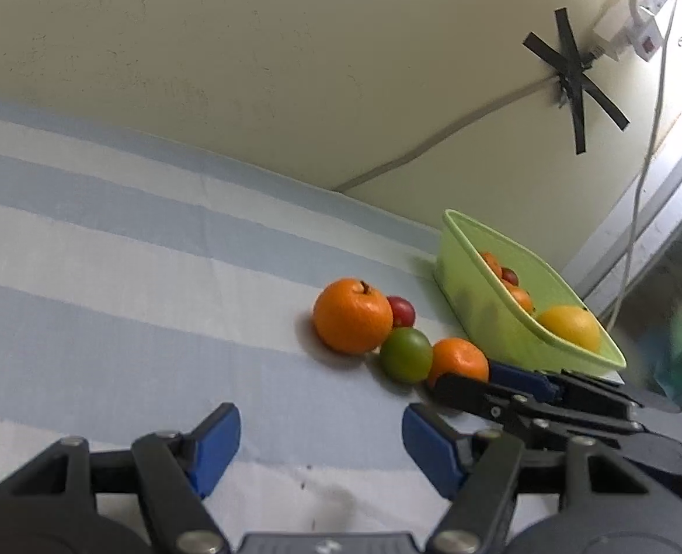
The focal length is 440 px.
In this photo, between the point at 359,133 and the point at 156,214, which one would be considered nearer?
the point at 156,214

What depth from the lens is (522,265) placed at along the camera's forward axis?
449 millimetres

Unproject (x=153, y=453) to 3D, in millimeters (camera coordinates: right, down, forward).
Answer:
(-42, 39, 85)

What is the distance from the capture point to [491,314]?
301 mm

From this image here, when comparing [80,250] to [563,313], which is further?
[563,313]

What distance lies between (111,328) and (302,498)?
0.106 metres

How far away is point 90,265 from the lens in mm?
187

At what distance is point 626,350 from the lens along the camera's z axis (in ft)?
1.987

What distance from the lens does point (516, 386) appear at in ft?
0.789

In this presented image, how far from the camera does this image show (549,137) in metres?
0.490

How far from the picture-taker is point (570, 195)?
0.568m

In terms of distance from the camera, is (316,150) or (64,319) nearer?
(64,319)

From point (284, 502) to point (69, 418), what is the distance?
3.36 inches

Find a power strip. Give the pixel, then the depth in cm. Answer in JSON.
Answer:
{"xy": [633, 16], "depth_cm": 32.1}

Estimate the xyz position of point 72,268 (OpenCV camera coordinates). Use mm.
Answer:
(-128, -6, 180)

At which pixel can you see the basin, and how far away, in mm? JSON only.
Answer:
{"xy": [493, 238], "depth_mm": 426}

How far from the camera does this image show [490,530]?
0.058 meters

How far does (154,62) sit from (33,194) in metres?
0.182

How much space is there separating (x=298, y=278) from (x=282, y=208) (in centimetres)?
10.2
